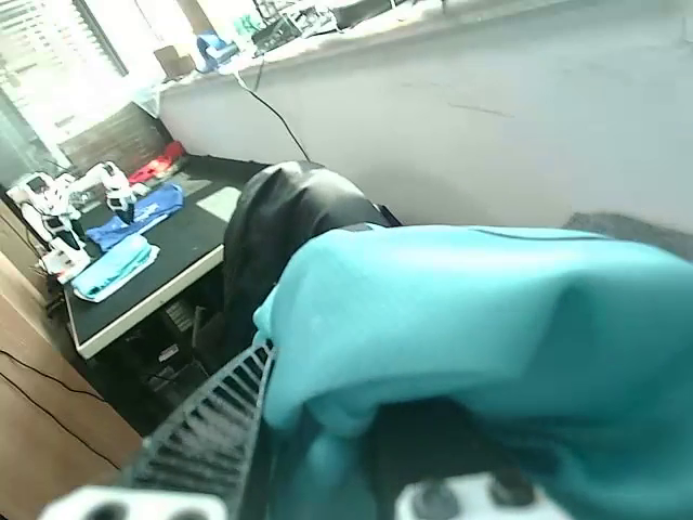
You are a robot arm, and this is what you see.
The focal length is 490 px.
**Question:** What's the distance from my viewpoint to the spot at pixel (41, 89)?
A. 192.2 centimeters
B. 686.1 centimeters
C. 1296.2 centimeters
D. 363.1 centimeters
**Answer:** A

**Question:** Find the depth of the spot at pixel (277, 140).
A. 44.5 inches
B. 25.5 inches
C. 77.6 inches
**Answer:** A

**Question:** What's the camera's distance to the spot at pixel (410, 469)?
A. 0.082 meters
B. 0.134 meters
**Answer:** A

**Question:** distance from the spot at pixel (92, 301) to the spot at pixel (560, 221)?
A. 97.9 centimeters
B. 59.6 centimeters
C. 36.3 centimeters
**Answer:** A

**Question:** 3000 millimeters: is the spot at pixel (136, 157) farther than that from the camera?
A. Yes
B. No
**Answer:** B

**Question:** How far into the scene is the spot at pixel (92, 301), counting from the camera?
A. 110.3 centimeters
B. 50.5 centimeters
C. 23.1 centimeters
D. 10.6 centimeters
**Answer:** A

